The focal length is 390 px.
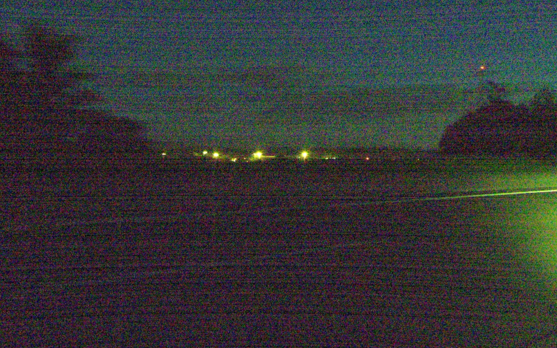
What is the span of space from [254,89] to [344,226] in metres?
28.1

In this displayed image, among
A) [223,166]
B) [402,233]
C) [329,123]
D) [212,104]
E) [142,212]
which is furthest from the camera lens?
[329,123]

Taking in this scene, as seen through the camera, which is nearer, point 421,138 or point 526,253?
point 526,253

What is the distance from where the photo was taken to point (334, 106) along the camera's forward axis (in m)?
40.2

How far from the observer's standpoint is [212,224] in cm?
785

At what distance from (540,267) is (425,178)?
10187 millimetres

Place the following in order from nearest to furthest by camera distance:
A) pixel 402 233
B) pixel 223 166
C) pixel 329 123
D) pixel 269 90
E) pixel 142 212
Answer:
pixel 402 233, pixel 142 212, pixel 223 166, pixel 269 90, pixel 329 123

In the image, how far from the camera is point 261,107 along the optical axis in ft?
116

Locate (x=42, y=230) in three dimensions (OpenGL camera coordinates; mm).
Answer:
(-4244, -980, -6698)

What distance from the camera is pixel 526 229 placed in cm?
858

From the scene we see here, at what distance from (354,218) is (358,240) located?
7.45ft

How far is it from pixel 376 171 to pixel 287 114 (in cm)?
2340

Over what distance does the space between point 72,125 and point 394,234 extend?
47.8 metres

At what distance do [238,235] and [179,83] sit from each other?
86.0 ft

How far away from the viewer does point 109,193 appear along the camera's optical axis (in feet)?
28.8

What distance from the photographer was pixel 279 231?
7.42 meters

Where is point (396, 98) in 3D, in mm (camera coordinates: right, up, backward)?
(13532, 8402, -45701)

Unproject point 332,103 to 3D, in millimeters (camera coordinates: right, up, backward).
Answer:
(5608, 7163, -40731)

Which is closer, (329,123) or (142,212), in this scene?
(142,212)

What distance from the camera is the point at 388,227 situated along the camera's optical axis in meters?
8.20

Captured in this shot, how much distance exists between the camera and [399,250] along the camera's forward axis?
6.35 m

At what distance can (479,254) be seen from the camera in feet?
20.6

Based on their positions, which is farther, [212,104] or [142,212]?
[212,104]
